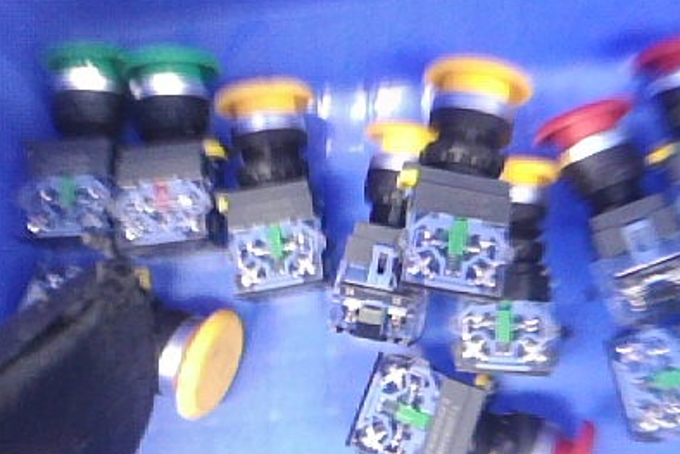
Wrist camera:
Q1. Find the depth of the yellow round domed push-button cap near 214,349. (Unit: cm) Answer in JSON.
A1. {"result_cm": 29.5}

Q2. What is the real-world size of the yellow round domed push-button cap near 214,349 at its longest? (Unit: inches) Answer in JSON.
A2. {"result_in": 1.5}

